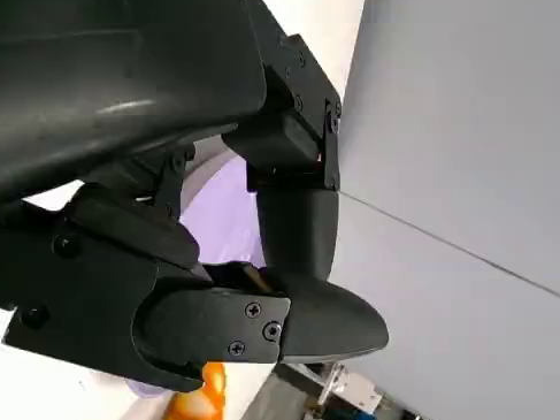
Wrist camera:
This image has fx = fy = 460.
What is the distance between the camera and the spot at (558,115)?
Somewhere near 0.456 m.
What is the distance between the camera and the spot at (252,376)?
Somewhere near 0.769 m.
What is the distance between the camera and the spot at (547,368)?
Somewhere near 0.619 m.
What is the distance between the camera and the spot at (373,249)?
Somewhere near 0.681 m.
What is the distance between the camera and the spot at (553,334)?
Somewhere near 0.587 m.
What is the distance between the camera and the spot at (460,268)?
Somewhere near 0.612 m.
